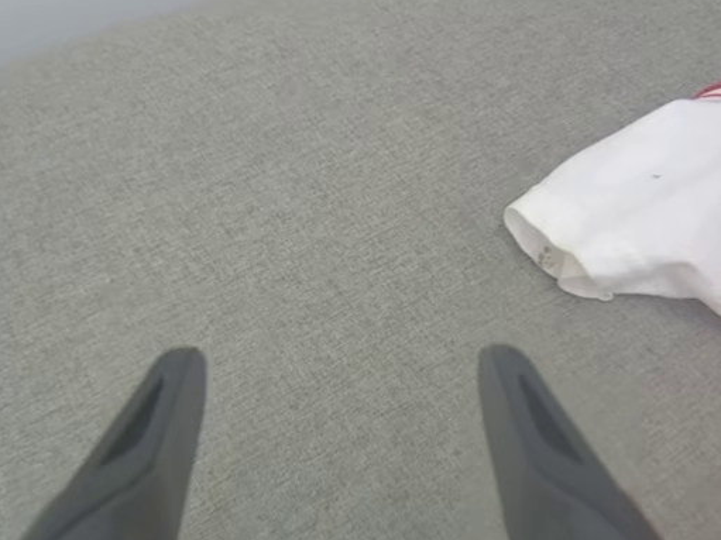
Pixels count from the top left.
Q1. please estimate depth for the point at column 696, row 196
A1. 22.3 cm

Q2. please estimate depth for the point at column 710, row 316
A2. 24.6 cm

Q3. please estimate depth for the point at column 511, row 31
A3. 34.0 cm

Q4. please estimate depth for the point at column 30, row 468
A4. 20.7 cm

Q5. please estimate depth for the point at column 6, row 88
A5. 32.6 cm

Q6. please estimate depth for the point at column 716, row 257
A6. 21.9 cm

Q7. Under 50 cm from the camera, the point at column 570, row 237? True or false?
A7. True

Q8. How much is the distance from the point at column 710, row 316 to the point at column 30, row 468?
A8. 23.4 cm

